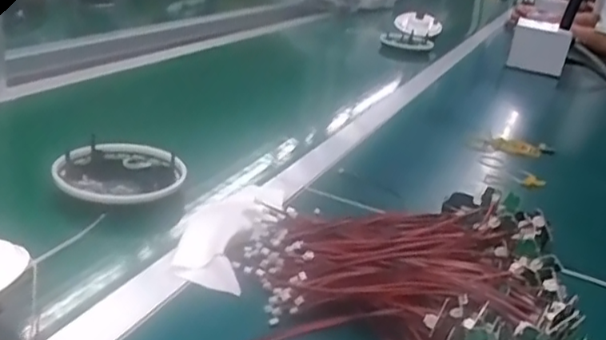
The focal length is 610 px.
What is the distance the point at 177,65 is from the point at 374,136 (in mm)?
1222

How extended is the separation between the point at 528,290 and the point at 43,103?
186.0 cm

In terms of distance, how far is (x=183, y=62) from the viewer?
79.44 inches

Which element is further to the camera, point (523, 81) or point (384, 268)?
point (523, 81)

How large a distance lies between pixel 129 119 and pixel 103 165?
1.552 m

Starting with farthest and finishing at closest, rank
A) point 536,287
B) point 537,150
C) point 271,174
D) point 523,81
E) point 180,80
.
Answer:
point 180,80 > point 523,81 > point 537,150 > point 271,174 > point 536,287

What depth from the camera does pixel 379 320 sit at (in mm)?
458

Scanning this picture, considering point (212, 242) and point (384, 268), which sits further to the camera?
point (212, 242)

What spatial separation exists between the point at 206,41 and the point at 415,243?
1545 mm

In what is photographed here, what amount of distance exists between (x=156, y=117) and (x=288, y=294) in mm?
1772

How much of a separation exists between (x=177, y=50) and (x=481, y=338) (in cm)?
170.0

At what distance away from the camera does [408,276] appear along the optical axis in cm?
48.2

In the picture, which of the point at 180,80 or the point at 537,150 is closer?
the point at 537,150

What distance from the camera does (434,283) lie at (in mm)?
472

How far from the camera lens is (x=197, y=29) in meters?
1.889

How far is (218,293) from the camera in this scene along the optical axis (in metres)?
0.503

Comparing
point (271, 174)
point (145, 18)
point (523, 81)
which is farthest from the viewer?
point (145, 18)

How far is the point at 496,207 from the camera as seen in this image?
55.6 centimetres

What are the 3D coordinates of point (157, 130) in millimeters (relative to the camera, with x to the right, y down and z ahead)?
(-526, -143, 2212)

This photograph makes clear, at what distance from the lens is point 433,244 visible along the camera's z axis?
51.6 centimetres

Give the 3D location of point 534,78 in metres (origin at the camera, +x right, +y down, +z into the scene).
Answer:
(0.488, -0.193, 1.293)

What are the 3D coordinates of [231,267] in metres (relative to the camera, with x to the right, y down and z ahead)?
(-0.062, 0.085, 0.533)

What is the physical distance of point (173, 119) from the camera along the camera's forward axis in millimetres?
2194
